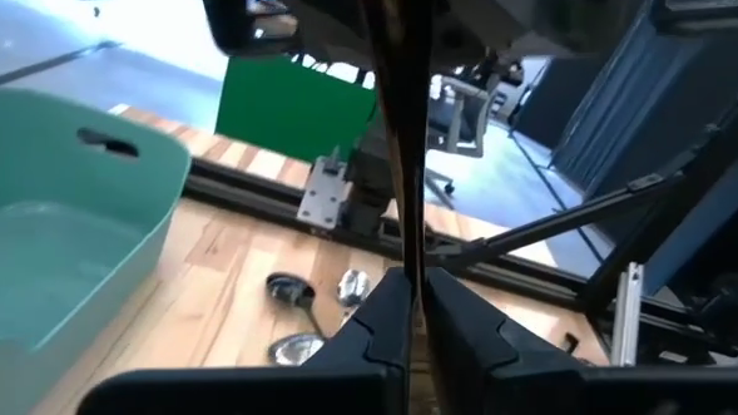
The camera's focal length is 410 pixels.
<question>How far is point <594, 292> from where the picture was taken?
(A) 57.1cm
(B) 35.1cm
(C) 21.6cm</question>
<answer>(A) 57.1cm</answer>
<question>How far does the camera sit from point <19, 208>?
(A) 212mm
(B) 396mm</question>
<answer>(B) 396mm</answer>
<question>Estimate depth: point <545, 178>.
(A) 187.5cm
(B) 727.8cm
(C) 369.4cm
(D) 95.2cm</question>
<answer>(C) 369.4cm</answer>
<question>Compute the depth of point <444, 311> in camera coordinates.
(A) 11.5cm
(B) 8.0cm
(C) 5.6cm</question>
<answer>(B) 8.0cm</answer>
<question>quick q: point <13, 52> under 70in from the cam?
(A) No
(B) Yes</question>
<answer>(A) No</answer>
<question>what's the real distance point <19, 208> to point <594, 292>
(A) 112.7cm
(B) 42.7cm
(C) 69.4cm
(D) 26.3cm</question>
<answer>(C) 69.4cm</answer>
